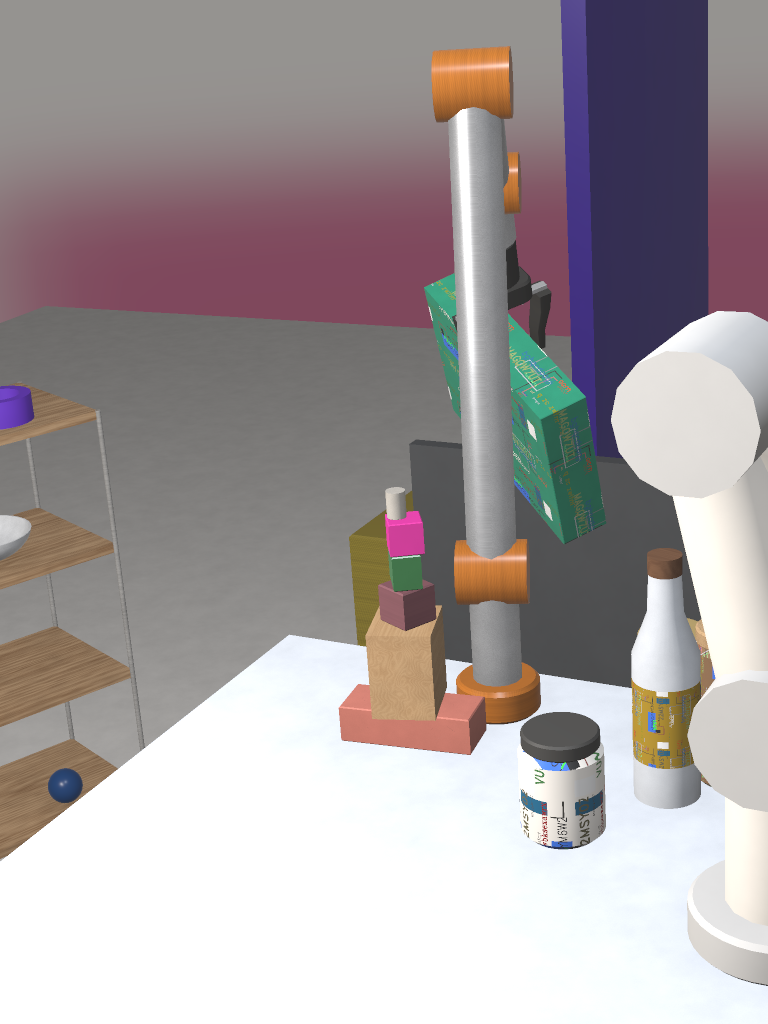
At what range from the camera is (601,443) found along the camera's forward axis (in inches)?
123.60

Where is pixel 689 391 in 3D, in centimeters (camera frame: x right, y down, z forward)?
(20.4, -8.0, 112.3)

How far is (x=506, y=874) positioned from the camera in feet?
4.622

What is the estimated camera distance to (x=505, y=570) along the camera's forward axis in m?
1.612

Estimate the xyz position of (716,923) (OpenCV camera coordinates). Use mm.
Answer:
(250, 309, 1263)

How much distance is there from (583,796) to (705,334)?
0.451 meters

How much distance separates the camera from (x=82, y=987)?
130.1 centimetres

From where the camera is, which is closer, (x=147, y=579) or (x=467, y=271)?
(x=467, y=271)

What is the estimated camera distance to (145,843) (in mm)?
1495

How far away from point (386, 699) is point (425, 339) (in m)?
4.969

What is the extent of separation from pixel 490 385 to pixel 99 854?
55.6 cm

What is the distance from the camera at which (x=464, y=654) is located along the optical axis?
2.219 meters

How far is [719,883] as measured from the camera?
131.3 centimetres

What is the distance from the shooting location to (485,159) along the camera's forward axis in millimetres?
1529

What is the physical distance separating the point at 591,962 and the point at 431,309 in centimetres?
95.7

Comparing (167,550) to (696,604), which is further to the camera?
(167,550)

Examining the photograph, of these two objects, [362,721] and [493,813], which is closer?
[493,813]
